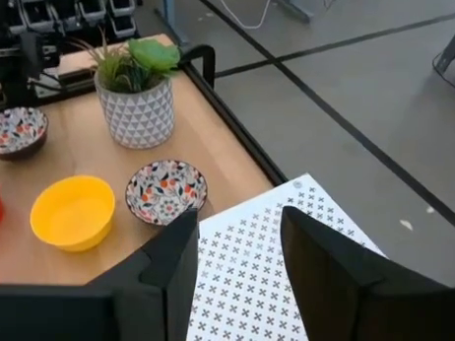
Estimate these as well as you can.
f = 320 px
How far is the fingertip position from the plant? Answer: 44.8 centimetres.
